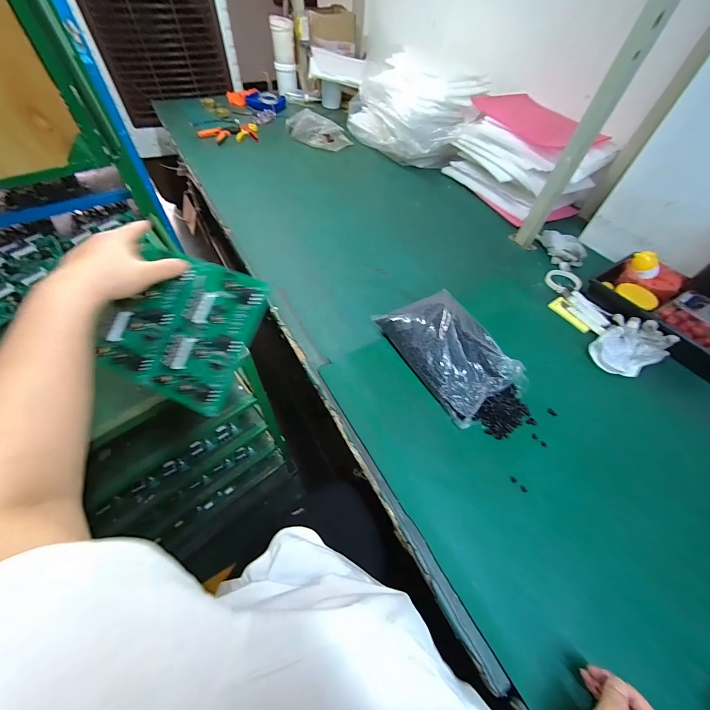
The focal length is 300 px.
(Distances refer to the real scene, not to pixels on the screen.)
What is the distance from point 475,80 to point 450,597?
1.674 m

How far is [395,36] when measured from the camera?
5.207 ft

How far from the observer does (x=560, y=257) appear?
910mm

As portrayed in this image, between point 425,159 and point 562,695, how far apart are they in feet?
4.923

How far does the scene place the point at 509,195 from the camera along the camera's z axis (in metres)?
1.038

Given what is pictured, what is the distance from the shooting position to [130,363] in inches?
14.35

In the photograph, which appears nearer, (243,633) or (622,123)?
(243,633)

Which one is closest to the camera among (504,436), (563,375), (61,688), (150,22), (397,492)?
(61,688)

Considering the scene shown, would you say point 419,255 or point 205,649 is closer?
point 205,649

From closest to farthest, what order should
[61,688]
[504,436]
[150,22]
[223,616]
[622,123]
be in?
1. [61,688]
2. [223,616]
3. [504,436]
4. [622,123]
5. [150,22]

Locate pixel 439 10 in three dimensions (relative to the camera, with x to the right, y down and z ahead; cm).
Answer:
(38.2, -155.6, 135.5)

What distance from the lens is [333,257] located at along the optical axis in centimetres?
107.5

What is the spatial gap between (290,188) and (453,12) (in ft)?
3.553

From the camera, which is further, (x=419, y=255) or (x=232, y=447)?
(x=419, y=255)

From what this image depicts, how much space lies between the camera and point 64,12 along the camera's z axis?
85.8 cm

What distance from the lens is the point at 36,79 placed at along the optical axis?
1.642 ft

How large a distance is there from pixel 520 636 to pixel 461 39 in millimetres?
2060

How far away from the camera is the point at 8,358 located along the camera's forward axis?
9.82 inches

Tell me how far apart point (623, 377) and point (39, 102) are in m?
1.242

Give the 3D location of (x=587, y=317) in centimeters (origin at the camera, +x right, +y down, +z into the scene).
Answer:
(59.8, -9.5, 77.1)

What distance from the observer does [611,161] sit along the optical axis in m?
0.974

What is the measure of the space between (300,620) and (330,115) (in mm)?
2072

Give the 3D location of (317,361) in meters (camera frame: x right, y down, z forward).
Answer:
(-0.081, 0.014, 0.647)
